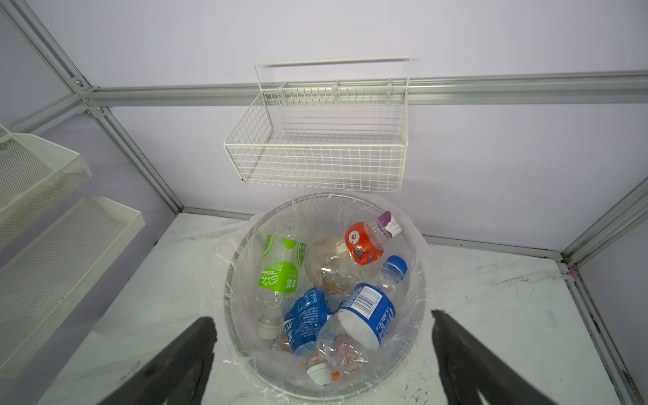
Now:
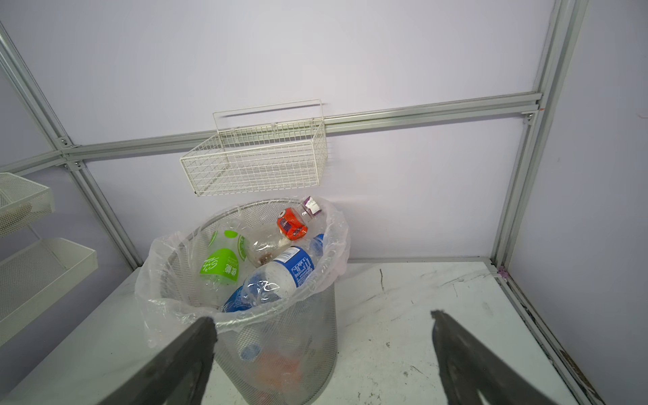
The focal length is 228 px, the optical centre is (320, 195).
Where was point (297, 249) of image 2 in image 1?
[377, 294]
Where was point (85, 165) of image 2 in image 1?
[109, 110]
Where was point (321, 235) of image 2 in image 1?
[397, 259]
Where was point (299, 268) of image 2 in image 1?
[383, 323]
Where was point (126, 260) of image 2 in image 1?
[167, 205]
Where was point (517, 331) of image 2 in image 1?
[584, 352]
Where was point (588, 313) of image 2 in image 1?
out of view
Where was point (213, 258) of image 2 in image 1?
[272, 271]
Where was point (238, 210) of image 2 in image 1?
[292, 203]
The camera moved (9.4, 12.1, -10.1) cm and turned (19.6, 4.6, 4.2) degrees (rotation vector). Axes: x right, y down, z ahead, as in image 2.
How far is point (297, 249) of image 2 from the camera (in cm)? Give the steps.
In image 1: (377, 294)
Lens distortion: small, but non-square pixels can throw off triangulation
Depth by eye ≈ 32.8 cm
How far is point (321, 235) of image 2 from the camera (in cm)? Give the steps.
In image 1: (397, 259)
Lens distortion: small
With the camera's turn undone = (397, 259) rotated by (-19.6, -4.6, -4.2) degrees = (396, 346)
Disparity in y = 346 - 235 = 111 px
Pixels from centre = 346 - 195 = 151 px
Depth = (focal length × move down - pixels from centre × move ahead) / disparity = (228 × 12.1 - 151 × (-10.1)) / 111 = (2758.8 - (-1525.1)) / 111 = 4283.9 / 111 = 38.6 cm
